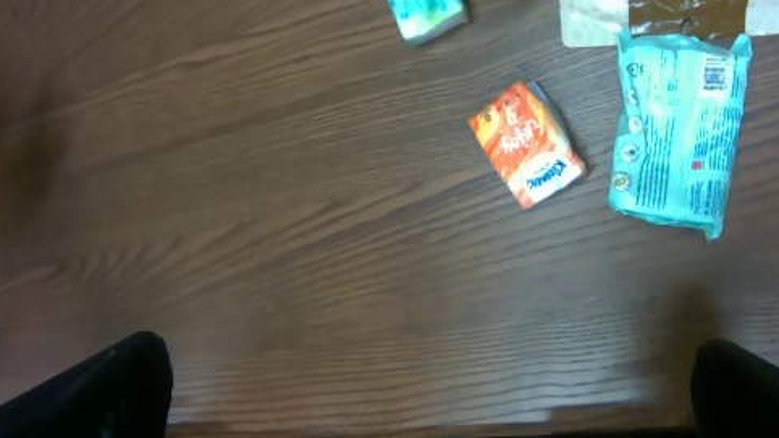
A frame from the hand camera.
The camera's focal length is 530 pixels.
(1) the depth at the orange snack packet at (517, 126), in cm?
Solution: 34.9 cm.
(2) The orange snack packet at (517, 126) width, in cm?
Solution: 5.1 cm.
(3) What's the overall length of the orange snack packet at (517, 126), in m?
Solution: 0.072 m.
